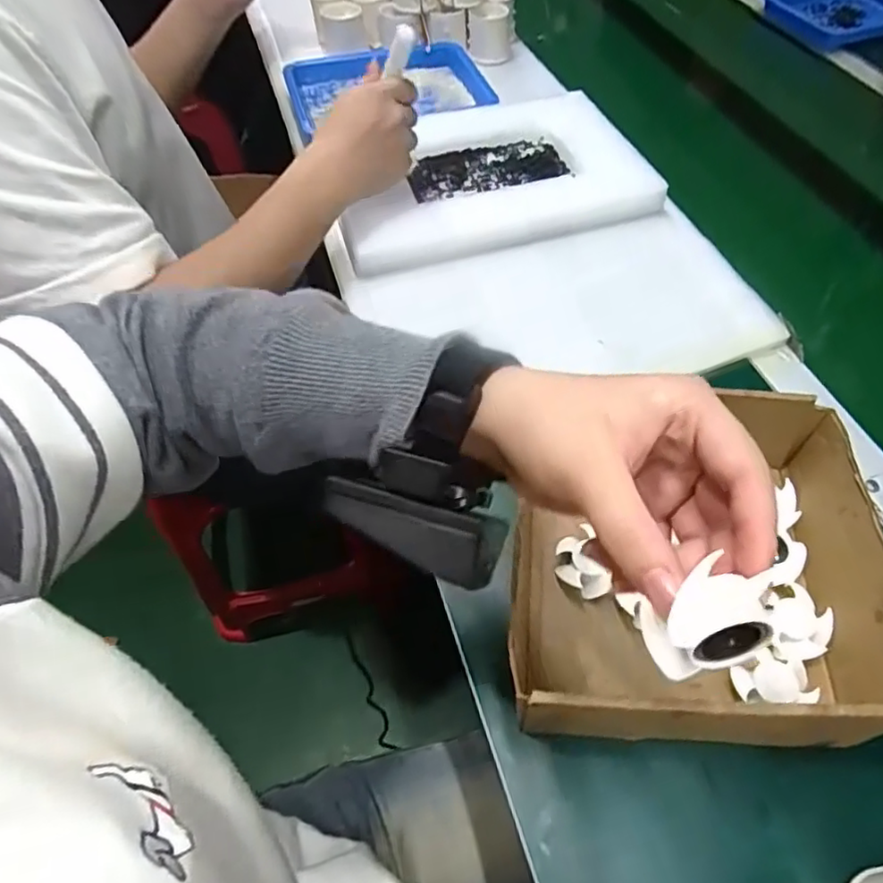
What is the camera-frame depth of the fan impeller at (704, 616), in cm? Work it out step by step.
Edge pixels: (636, 618), (770, 618)
Physical size across the line of sight ≈ 3.8 cm
Apparent size = 770 - 636 = 134 px
Focal length ≈ 620 px
Distance from the camera = focal length * physical size / apparent size = 620 * 3.8 / 134 = 17.6 cm
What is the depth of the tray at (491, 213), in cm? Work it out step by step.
Edge pixels: (341, 225), (646, 159)
Physical size across the line of sight ≈ 31.7 cm
Apparent size = sqrt((646 - 341)^2 + (225 - 159)^2) = 312 px
Distance from the camera = focal length * physical size / apparent size = 620 * 31.7 / 312 = 63.0 cm
